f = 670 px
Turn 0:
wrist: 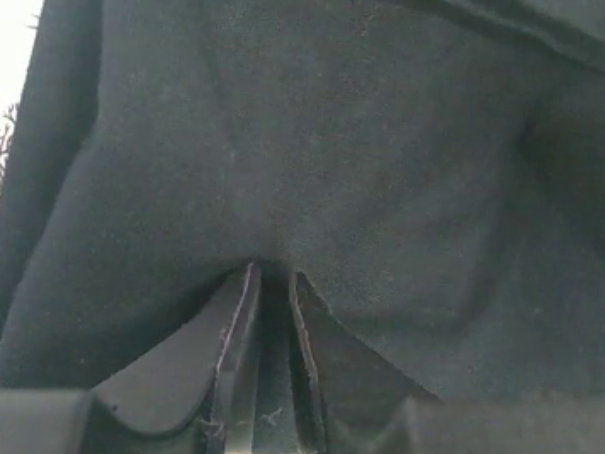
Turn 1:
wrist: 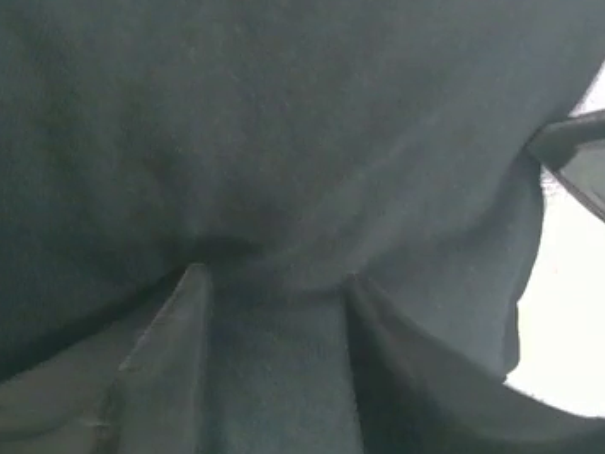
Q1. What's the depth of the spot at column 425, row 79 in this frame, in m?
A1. It's roughly 0.195m from the lens.

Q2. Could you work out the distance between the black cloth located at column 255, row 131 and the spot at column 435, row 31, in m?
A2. ~0.069m

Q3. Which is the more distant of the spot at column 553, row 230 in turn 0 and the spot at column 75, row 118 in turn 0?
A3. The spot at column 553, row 230 in turn 0, it's more distant.

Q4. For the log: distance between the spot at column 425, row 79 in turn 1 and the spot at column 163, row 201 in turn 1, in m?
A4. I get 0.092m.

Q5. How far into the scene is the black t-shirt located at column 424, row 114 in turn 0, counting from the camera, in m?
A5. Approximately 0.150m.

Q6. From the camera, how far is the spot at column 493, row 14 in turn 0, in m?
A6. About 0.149m from the camera.

